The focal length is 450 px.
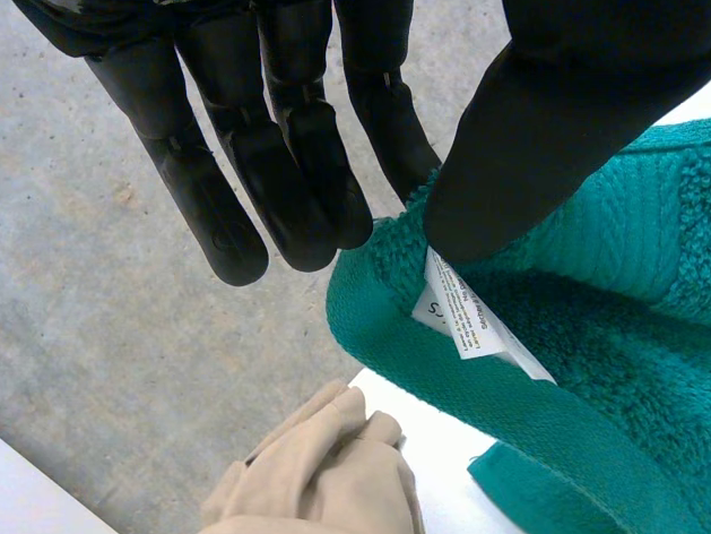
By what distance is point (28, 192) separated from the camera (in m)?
0.567

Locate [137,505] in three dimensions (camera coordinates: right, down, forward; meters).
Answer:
(-0.297, 0.324, 0.596)

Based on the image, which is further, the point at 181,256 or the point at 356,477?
the point at 181,256

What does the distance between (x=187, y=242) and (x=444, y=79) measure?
0.468 meters

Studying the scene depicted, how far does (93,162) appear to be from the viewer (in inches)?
23.03

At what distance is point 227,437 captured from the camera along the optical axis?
2.048ft

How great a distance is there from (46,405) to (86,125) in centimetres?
37.1

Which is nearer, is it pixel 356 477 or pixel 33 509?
pixel 356 477

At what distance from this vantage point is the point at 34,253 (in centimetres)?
56.9

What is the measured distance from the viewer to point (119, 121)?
1.945ft

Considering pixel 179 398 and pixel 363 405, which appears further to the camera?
pixel 179 398

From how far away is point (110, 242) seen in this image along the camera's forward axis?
589 mm

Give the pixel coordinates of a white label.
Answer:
(468, 323)

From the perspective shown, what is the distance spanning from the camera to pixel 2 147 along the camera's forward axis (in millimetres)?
561

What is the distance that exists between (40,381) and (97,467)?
13.7 centimetres

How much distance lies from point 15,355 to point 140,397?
0.162 metres

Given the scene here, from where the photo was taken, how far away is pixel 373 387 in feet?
1.901

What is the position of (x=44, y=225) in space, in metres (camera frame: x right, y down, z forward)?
(-0.403, -0.054, 0.571)
